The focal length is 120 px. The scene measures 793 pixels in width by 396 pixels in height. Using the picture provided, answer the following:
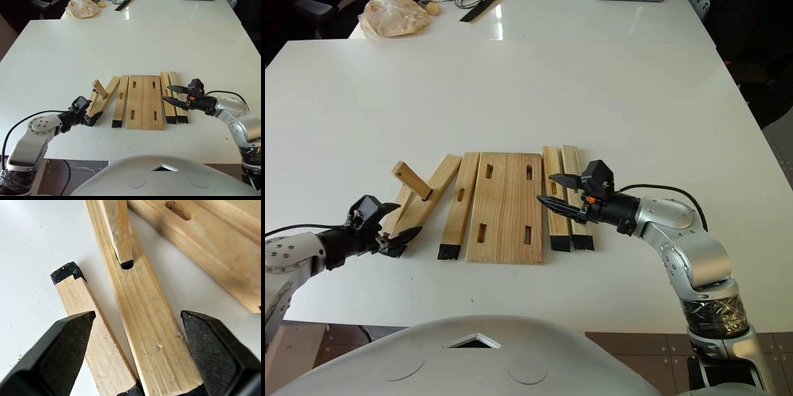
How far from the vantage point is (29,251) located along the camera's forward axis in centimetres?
15.3

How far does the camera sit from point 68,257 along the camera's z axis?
0.470 ft

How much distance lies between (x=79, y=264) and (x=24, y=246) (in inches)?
3.44

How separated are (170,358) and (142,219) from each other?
0.15 metres

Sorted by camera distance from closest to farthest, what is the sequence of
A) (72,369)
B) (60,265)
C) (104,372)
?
(72,369), (104,372), (60,265)

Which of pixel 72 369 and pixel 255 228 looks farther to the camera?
pixel 255 228

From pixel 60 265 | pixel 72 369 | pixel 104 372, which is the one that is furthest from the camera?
pixel 60 265

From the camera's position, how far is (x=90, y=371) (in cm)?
10.1

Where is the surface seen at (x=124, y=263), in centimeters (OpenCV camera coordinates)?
(-0.9, -3.8, 11.2)

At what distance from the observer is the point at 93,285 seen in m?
0.13

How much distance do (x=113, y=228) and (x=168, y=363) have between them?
0.339ft

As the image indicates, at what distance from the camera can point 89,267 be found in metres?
0.14

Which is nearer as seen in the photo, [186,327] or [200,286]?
[186,327]

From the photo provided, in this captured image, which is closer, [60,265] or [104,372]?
[104,372]

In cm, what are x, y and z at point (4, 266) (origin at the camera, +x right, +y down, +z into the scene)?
(-16.1, -4.8, 15.0)

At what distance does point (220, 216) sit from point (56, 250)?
6.99 inches

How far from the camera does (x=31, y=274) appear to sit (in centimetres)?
14.2

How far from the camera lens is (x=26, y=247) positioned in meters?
0.16

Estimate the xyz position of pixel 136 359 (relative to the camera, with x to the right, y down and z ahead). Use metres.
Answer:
(0.001, 0.040, 0.092)

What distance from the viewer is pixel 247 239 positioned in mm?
101

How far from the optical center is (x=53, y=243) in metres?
0.15

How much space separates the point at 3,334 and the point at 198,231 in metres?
0.21

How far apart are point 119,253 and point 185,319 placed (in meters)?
0.07
